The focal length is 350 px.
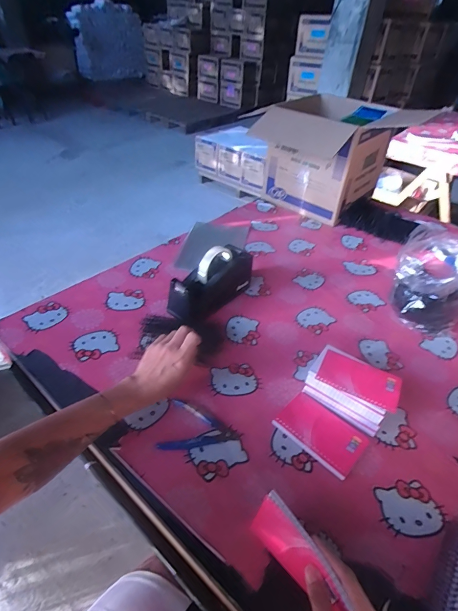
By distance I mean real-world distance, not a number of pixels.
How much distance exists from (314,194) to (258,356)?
26.21 inches

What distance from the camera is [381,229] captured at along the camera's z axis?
1114 millimetres

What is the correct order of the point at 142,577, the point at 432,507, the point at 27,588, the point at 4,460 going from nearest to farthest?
1. the point at 4,460
2. the point at 432,507
3. the point at 142,577
4. the point at 27,588

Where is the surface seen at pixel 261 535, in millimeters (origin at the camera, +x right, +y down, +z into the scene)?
(40, 281, 434)

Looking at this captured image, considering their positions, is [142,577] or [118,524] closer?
[142,577]

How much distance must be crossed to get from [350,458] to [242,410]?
18.2 cm

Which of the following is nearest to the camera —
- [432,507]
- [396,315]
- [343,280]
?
[432,507]

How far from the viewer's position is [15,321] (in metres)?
0.730

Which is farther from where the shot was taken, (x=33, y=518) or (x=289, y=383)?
(x=33, y=518)

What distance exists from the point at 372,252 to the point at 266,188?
435 mm

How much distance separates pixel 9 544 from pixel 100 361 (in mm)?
993

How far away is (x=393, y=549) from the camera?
45.4 centimetres

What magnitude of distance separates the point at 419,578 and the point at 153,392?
41.8 centimetres

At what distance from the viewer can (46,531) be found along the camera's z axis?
1203 mm

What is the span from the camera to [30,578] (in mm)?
1130

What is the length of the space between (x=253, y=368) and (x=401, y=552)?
1.107 feet

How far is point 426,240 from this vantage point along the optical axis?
2.469 ft

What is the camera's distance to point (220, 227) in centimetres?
106.4

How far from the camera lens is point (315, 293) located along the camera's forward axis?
2.832 ft

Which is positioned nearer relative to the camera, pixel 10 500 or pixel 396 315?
pixel 10 500

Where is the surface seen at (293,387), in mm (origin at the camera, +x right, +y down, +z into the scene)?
(116, 148, 634)

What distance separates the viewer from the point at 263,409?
60.1 centimetres

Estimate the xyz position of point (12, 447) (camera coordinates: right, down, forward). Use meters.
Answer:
(-0.247, 0.162, 0.405)
